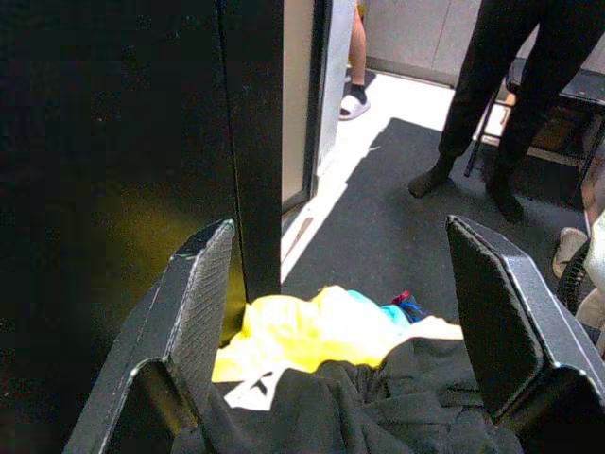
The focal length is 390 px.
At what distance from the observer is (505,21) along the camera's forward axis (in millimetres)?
998

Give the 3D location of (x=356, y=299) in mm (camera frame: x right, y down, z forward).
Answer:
(52, 74, 396)

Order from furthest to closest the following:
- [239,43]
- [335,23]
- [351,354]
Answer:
[335,23] > [351,354] > [239,43]

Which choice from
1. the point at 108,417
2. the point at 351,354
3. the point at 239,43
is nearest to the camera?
the point at 108,417

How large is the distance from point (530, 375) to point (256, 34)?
298mm

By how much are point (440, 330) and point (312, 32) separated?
811mm

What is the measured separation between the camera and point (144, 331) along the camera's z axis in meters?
0.07

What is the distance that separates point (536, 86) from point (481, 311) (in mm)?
1248

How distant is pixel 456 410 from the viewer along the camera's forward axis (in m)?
0.27

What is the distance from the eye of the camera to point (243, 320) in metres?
0.41

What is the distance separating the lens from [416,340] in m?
0.32

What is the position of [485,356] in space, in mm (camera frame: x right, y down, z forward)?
(39, 28, 84)

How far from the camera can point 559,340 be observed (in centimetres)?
6.6

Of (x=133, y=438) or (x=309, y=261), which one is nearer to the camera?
(x=133, y=438)

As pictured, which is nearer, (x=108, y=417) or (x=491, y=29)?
(x=108, y=417)

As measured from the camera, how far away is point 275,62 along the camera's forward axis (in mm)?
340

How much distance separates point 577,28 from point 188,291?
48.45 inches

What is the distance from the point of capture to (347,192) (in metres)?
1.32

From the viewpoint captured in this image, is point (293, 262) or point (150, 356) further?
point (293, 262)

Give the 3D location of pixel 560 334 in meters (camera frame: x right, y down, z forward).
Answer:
(0.044, 0.019, 0.068)

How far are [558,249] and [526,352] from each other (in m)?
1.35

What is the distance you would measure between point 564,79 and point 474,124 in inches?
9.96

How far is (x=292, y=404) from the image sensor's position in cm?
26.1
